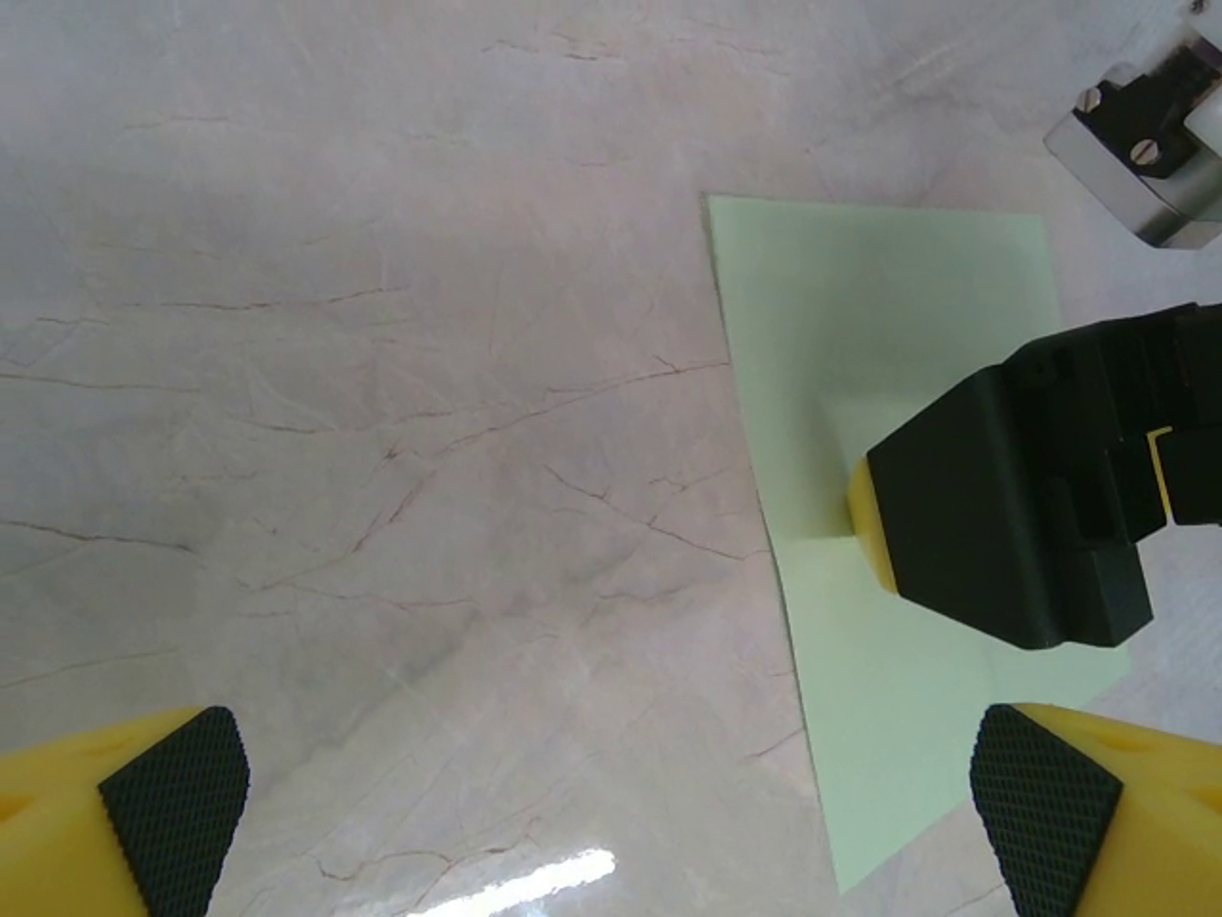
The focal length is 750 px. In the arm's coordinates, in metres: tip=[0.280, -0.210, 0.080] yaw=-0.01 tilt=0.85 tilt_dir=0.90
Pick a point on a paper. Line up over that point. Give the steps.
Paper: at (863, 310)
Where the gripper would land: (416, 693)
Offset right in the picture: about 0.137 m
Offset up in the picture: about 0.105 m
Picture right, in the arm's axes = (cos(yaw), sin(yaw)) = (cos(-0.01), sin(-0.01)) = (1.000, -0.010)
Picture up, in the arm's axes = (-sin(yaw), cos(yaw)) = (0.010, 1.000)
Move = offset right * picture right + offset up * picture up = 0.137 * (1.000, -0.010) + 0.105 * (0.010, 1.000) = (0.138, 0.104) m
Target = tip + move = (0.280, -0.210) + (0.138, 0.104) = (0.418, -0.106) m
Length of the move = sqrt(0.138^2 + 0.104^2) = 0.173 m
Lined up to begin with (within 0.02 m)? 0.173 >= 0.02, so no
